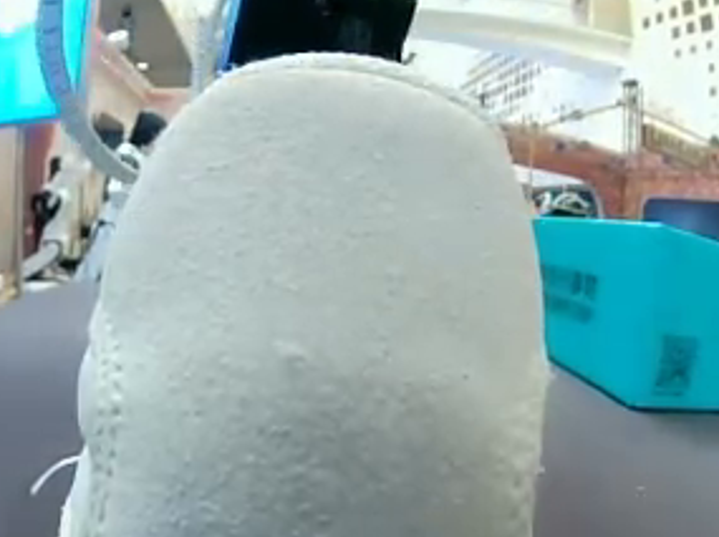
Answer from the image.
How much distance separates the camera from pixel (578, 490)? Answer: 0.224 metres.
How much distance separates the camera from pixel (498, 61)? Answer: 6.567 metres.
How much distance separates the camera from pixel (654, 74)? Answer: 5.609 metres.
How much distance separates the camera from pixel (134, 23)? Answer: 6.021 metres.
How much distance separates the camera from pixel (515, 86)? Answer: 6.559 metres.
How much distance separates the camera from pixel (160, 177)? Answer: 0.064 metres.
